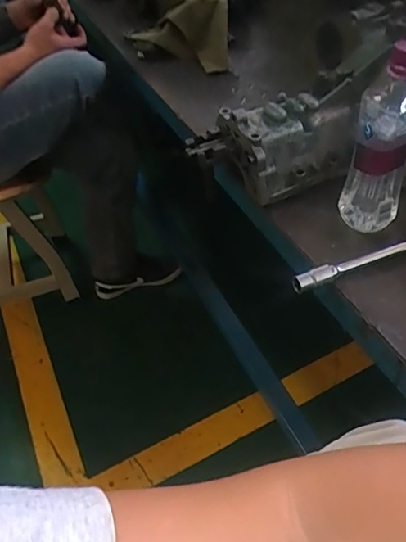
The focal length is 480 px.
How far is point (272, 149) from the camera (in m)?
0.542
